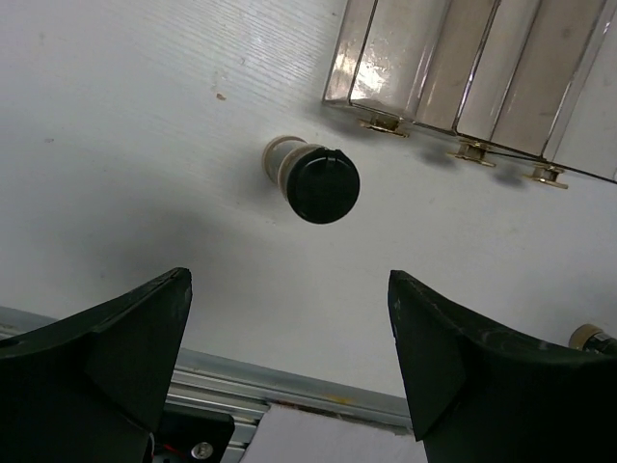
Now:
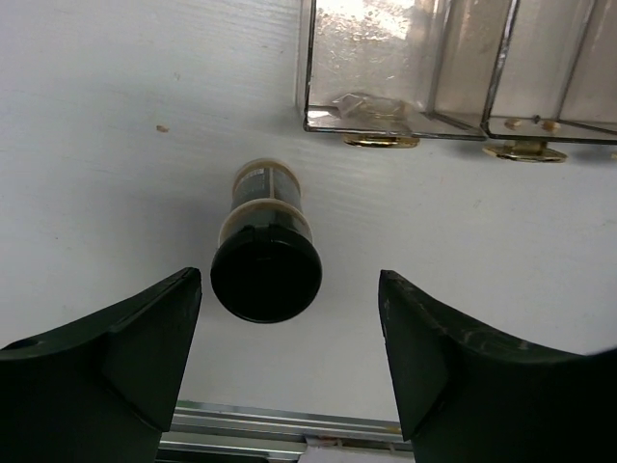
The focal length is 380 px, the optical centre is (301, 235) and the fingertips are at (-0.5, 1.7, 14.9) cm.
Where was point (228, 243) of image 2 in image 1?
[303, 161]
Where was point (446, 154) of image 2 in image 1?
[416, 159]
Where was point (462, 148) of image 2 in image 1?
[427, 156]
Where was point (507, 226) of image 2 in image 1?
[450, 221]
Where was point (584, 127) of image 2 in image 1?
[507, 149]
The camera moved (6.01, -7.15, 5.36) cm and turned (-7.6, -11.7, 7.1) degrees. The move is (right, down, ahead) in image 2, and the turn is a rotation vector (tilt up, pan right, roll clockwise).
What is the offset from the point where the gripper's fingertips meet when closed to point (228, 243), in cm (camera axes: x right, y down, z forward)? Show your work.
In image 1: (303, 161)
Lens distortion: small
With the camera's turn undone = (303, 161) rotated by (7.6, 11.7, -7.1) degrees = (370, 100)
Parallax in y = 100 - 243 = -143 px
Pixels from centre = 100 - 235 = -135 px
Depth = (focal length * move down - pixels from centre * move ahead) / parallax = (380 * (-7.15) - (-135) * 5.36) / (-143) = (-2717 - (-723.6)) / (-143) = -1993.4 / (-143) = 13.9 cm
Right of the camera = (x - centre x) * depth / focal length = (228 - 301) * 13.9 / 380 = -2.7 cm
Down from the camera = (y - centre y) * depth / focal length = (243 - 235) * 13.9 / 380 = 0.3 cm
From the fingertips = (right, down, depth) - fingertips = (-2.7, 0.3, 13.9) - (-0.5, 1.7, 14.9) = (-2.2, -1.4, -1.0) cm
Between the fingers? maybe
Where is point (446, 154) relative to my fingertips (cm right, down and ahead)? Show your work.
In image 1: (416, 159)
Lens distortion: small
With the camera's turn undone = (416, 159) rotated by (7.6, 11.7, -7.1) degrees = (499, 74)
Parallax in y = 74 - 154 = -80 px
Pixels from centre = 74 - 235 = -161 px
Depth = (focal length * move down - pixels from centre * move ahead) / parallax = (380 * (-7.15) - (-161) * 5.36) / (-80) = (-2717 - (-862.96)) / (-80) = -1854.04 / (-80) = 23.2 cm
Right of the camera ≈ 9.0 cm
Down from the camera ≈ -4.9 cm
From the fingertips = (right, down, depth) - fingertips = (9.0, -4.9, 23.2) - (-0.5, 1.7, 14.9) = (9.5, -6.6, 8.3) cm
Between the fingers? no
